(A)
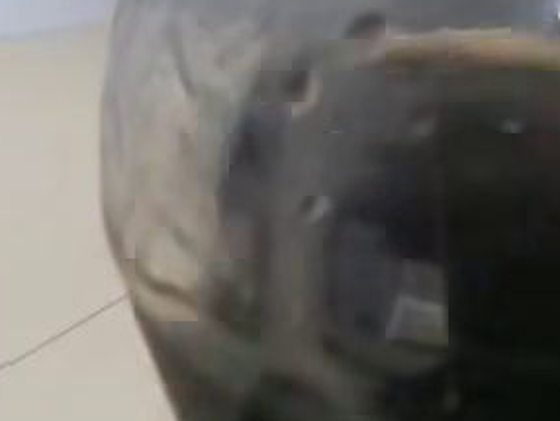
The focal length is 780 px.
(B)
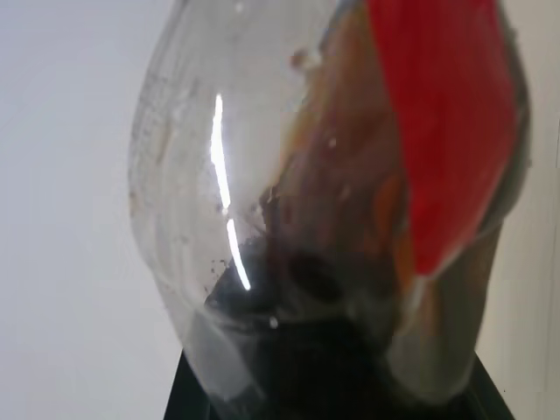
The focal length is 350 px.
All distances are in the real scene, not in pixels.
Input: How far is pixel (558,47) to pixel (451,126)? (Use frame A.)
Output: 1.0 inches
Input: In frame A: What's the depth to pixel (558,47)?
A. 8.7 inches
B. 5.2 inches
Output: B
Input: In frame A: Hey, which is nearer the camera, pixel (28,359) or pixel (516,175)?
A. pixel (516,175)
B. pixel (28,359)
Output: A
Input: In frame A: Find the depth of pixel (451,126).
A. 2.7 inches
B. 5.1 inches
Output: B
